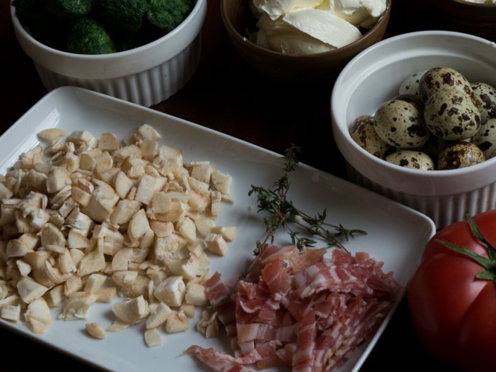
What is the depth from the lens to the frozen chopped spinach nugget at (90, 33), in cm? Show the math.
Edges: (65, 44), (115, 45)
Real size parallel to the image plane ≈ 3.1 cm
Apparent size = √((115 - 65)² + (45 - 44)²) = 50 px
Focal length ≈ 1430 px
Distance = focal length · real size / apparent size = 1430 · 3.1 / 50 = 88.7 cm
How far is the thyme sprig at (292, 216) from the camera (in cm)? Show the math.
Edges: (290, 145), (361, 236)
Real size parallel to the image plane ≈ 6.7 cm
Apparent size = √((361 - 290)² + (236 - 145)²) = 115 px
Distance = focal length · real size / apparent size = 1430 · 6.7 / 115 = 83.3 cm
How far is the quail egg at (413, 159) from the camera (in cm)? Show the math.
Edges: (385, 158), (434, 164)
Real size parallel to the image plane ≈ 2.8 cm
Apparent size = √((434 - 385)² + (164 - 158)²) = 49 px
Distance = focal length · real size / apparent size = 1430 · 2.8 / 49 = 81.7 cm
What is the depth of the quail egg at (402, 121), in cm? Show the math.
Edges: (375, 129), (427, 129)
Real size parallel to the image plane ≈ 3.1 cm
Apparent size = 427 - 375 = 52 px
Distance = focal length · real size / apparent size = 1430 · 3.1 / 52 = 85.2 cm
